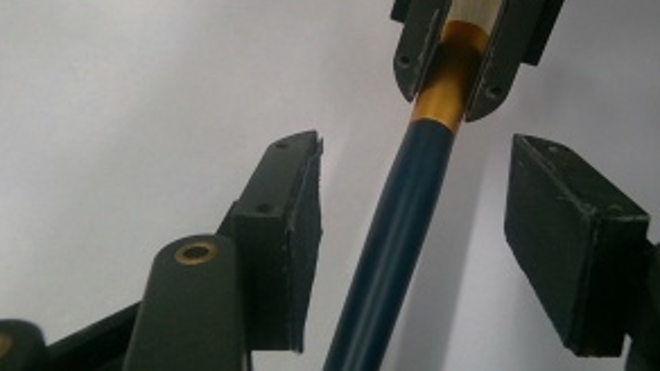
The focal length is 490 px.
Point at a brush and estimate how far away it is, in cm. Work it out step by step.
Position in the image: (417, 173)
Endpoints: (379, 199), (431, 216)
Apparent size = √((431 − 379)² + (216 − 199)²) = 55 px
Actual size ≈ 1.1 cm
Depth = focal length × actual size / apparent size = 490 × 1.1 / 55 = 9.8 cm
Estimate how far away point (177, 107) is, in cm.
18.2
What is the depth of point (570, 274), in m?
0.077
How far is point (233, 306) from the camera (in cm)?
6.2
